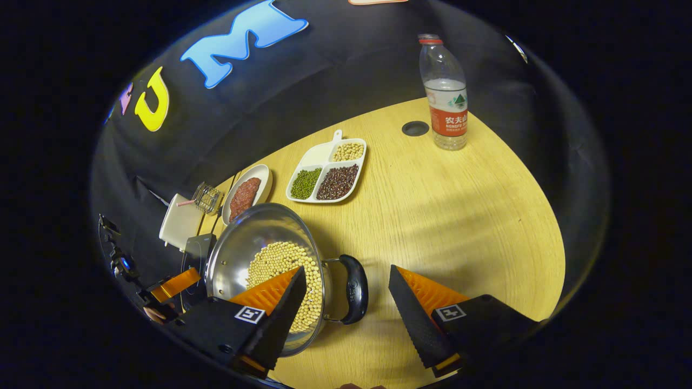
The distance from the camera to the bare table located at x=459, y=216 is 18.0 centimeters.
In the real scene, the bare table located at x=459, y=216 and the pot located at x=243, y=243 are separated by 36.0 centimeters, point to point.
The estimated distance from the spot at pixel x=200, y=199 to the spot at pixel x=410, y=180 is 64.9 centimeters.
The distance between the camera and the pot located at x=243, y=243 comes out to 28.1 centimeters.
